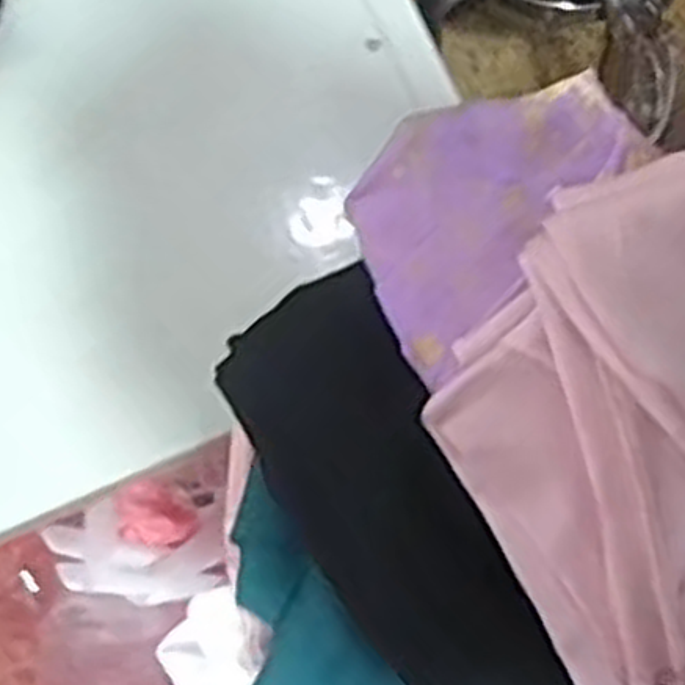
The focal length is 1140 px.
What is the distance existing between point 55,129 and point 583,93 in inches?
20.28

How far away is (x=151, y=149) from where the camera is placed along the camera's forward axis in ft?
2.950

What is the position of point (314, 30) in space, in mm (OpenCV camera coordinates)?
(-22, -249, 897)

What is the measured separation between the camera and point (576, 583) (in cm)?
46.3

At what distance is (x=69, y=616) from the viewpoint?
1195 mm

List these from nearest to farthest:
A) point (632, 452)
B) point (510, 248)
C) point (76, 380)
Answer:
point (632, 452), point (510, 248), point (76, 380)

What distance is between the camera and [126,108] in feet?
2.965

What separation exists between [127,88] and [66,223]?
119mm

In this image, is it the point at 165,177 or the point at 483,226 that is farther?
the point at 165,177

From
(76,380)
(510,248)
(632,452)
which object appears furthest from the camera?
(76,380)

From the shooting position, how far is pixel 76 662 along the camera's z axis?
1.155 metres

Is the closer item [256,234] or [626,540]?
[626,540]

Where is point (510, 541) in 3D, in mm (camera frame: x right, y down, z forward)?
(70, 82, 477)

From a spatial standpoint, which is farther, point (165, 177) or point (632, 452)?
point (165, 177)

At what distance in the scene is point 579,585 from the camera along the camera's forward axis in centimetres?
46.2

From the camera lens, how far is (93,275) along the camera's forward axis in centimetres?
89.3

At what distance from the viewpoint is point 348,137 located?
2.883 feet

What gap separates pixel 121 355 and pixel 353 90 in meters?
0.274

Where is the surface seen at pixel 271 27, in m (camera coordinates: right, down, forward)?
(-0.056, -0.253, 0.900)

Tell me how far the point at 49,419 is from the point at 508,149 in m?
0.485

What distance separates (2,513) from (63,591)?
39.6 centimetres

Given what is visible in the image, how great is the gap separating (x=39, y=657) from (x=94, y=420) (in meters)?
0.409

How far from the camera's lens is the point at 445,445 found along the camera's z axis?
469mm
